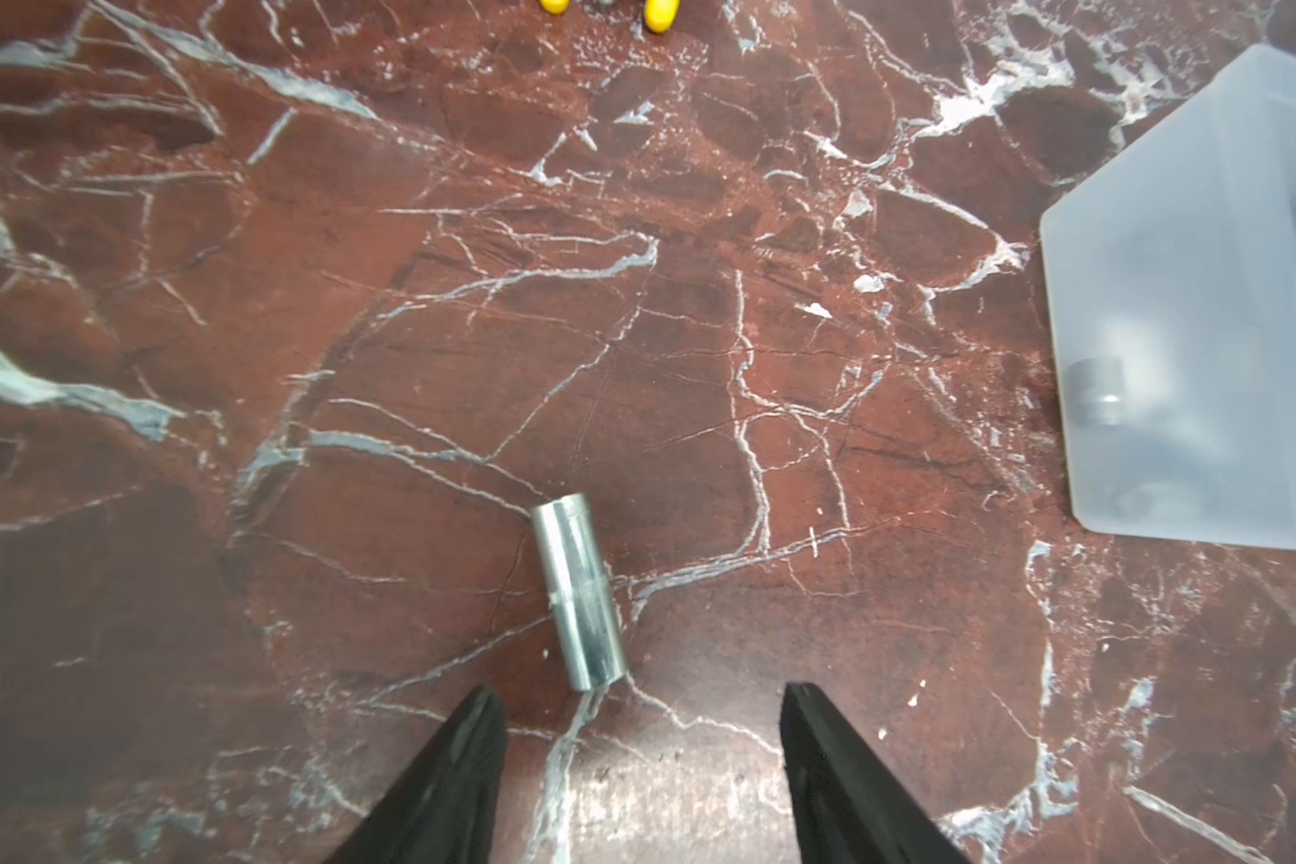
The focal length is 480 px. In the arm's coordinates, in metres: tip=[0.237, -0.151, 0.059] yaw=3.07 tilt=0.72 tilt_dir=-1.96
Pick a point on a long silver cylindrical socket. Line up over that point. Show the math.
Long silver cylindrical socket: at (574, 568)
Where the gripper would land: (606, 660)
Offset right in the picture ≈ -0.010 m
Offset up in the picture ≈ 0.022 m
Picture right, in the arm's axes = (cos(yaw), sin(yaw)) = (cos(3.07), sin(3.07)) = (-0.997, 0.072)
Picture up, in the arm's axes = (-sin(yaw), cos(yaw)) = (-0.072, -0.997)
Move = offset right × picture right + offset up × picture up = -0.010 × (-0.997, 0.072) + 0.022 × (-0.072, -0.997) = (0.008, -0.023) m
Goal = tip + move = (0.237, -0.151) + (0.008, -0.023) = (0.245, -0.174) m
Length of the move = √(0.008² + (-0.023)²) = 0.024 m
Already lined up (within 0.02 m)? 0.024 ≥ 0.02, so no
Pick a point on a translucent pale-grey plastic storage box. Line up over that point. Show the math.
Translucent pale-grey plastic storage box: at (1188, 244)
Where the gripper would land: (606, 660)
Offset right in the picture ≈ 0.186 m
Offset up in the picture ≈ 0.119 m
Picture right, in the arm's axes = (cos(yaw), sin(yaw)) = (cos(3.07), sin(3.07)) = (-0.997, 0.072)
Picture up, in the arm's axes = (-sin(yaw), cos(yaw)) = (-0.072, -0.997)
Move = offset right × picture right + offset up × picture up = 0.186 × (-0.997, 0.072) + 0.119 × (-0.072, -0.997) = (-0.194, -0.105) m
Goal = tip + move = (0.237, -0.151) + (-0.194, -0.105) = (0.043, -0.256) m
Length of the move = √((-0.194)² + (-0.105)²) = 0.221 m
Already lined up (within 0.02 m)? 0.221 ≥ 0.02, so no
